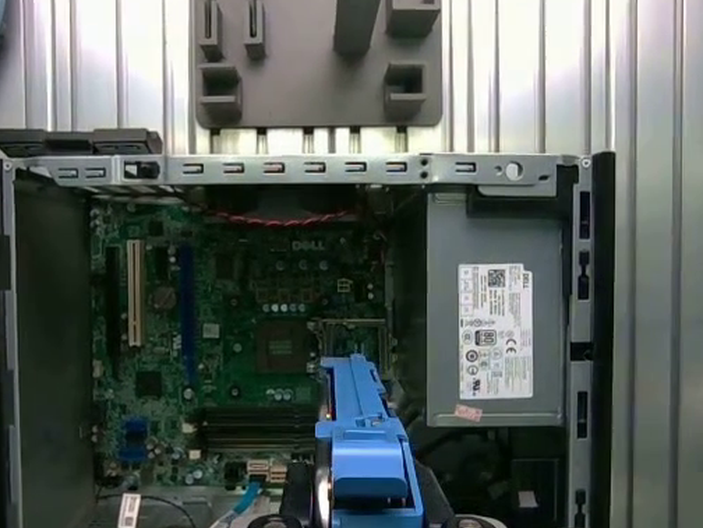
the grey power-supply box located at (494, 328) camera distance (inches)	12.6
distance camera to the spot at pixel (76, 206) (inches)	16.8
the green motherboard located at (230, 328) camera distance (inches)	17.7
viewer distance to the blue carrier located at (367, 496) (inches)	4.8
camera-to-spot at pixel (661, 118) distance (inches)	19.2
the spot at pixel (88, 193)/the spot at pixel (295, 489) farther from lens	spot at pixel (88, 193)
